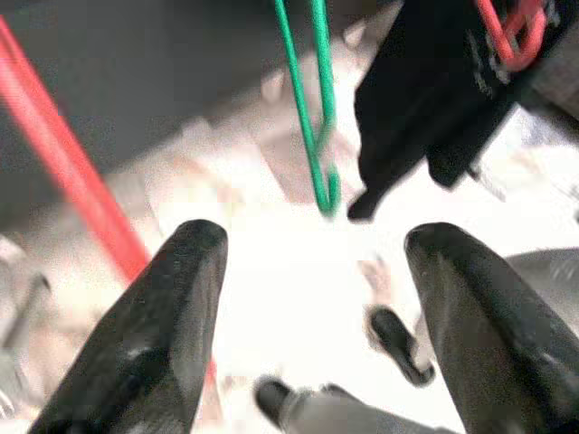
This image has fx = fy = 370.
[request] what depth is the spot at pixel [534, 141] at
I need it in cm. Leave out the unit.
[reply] 115.5
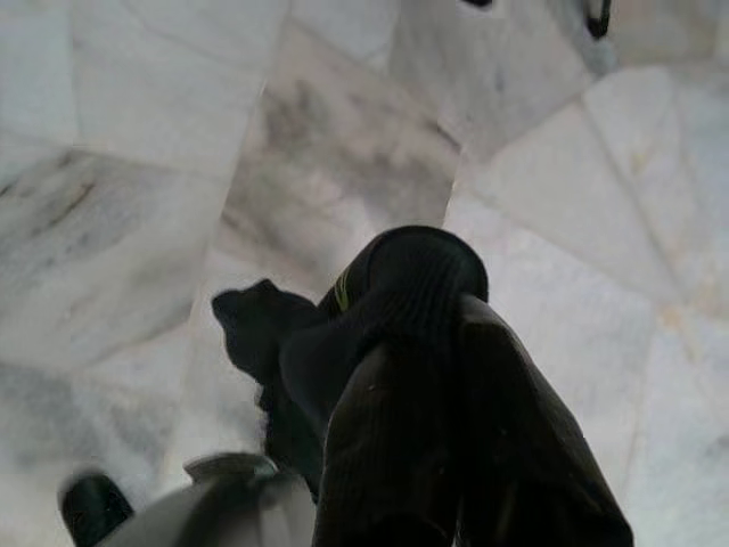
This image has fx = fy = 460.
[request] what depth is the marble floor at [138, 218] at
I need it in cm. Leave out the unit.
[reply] 65.4
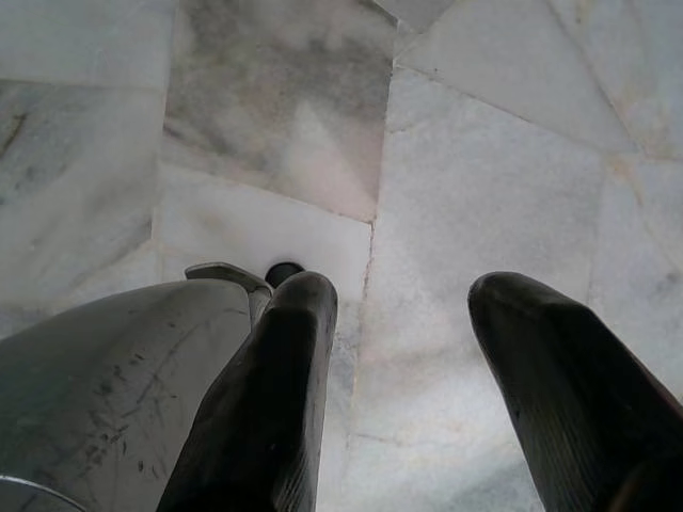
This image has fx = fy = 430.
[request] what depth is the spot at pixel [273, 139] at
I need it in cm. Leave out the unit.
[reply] 61.1
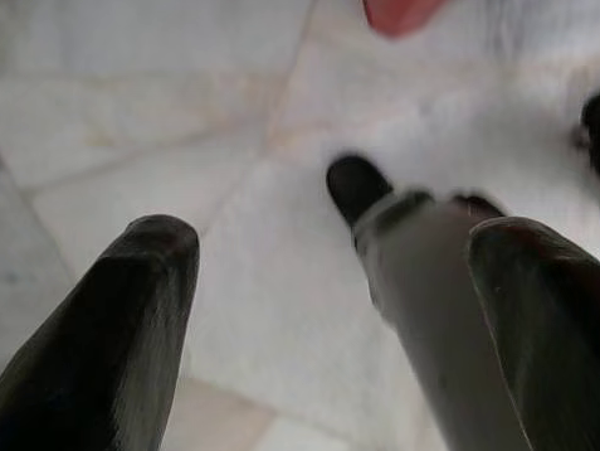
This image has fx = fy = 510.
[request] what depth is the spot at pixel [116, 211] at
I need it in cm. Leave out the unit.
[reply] 66.6
